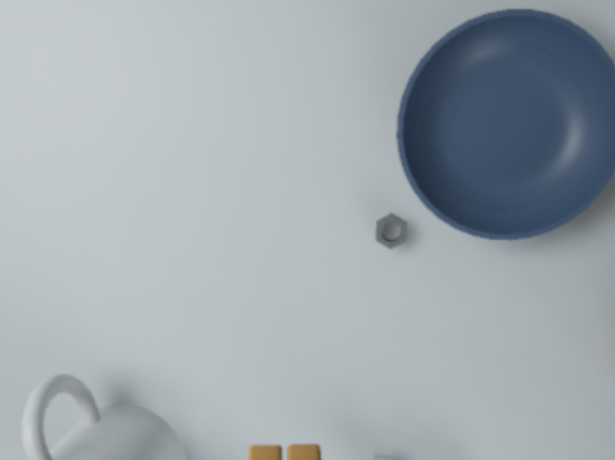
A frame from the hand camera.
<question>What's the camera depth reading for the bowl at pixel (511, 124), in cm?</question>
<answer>Roughly 38.3 cm.</answer>
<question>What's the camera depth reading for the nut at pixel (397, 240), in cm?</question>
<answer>Roughly 39.2 cm.</answer>
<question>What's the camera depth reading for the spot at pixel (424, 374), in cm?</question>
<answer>Roughly 41.0 cm.</answer>
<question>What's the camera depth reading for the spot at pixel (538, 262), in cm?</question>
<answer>Roughly 39.5 cm.</answer>
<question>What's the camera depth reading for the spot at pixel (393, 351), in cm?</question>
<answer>Roughly 40.9 cm.</answer>
